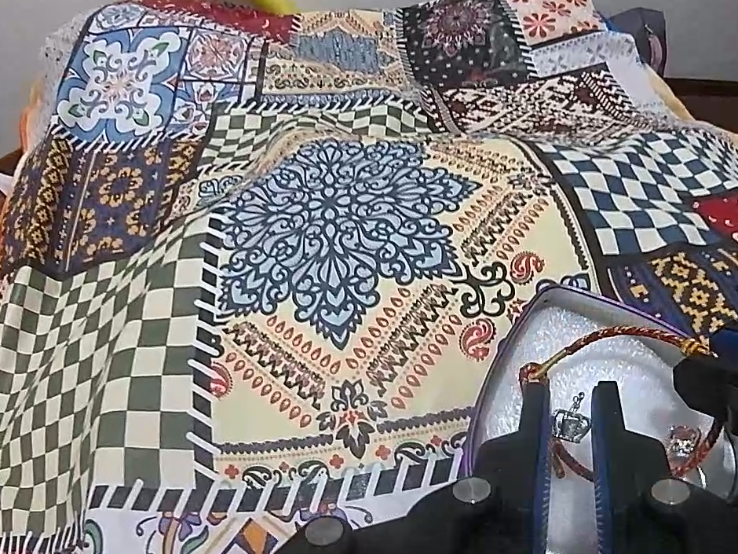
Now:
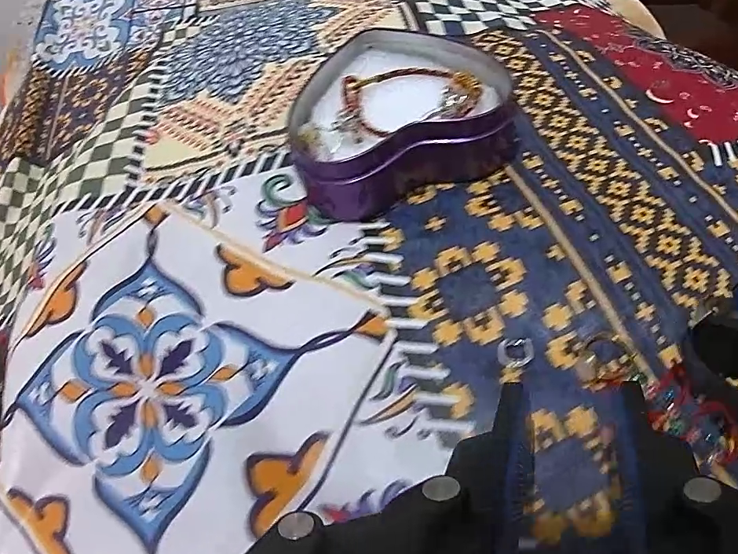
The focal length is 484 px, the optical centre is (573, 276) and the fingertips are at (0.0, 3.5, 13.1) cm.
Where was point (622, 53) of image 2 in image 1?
out of view
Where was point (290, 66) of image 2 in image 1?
[420, 294]
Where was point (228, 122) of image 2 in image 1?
[337, 382]
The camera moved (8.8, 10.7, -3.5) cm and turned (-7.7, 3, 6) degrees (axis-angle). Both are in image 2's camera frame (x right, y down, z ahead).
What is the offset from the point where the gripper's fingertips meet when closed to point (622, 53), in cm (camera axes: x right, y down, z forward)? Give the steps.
Same point in image 1: out of view, so can't triangulate
Estimated depth ~ 27.4 cm
Right of the camera ~ 3.0 cm
Down from the camera ~ -13.7 cm
Offset = (right, down, depth) - fingertips = (3.0, -13.7, 27.4) - (0.0, 3.5, 13.1) = (3.0, -17.2, 14.3) cm
Between the fingers? no
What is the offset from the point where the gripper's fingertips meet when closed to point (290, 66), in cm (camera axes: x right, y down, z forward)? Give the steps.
Same point in image 1: (420, 294)
Lens distortion: too large to triangulate
Estimated depth ~ 22.1 cm
Right of the camera ~ -16.1 cm
Down from the camera ~ -11.9 cm
Offset = (right, down, depth) - fingertips = (-16.1, -11.9, 22.1) - (0.0, 3.5, 13.1) = (-16.1, -15.4, 9.0) cm
Between the fingers? no
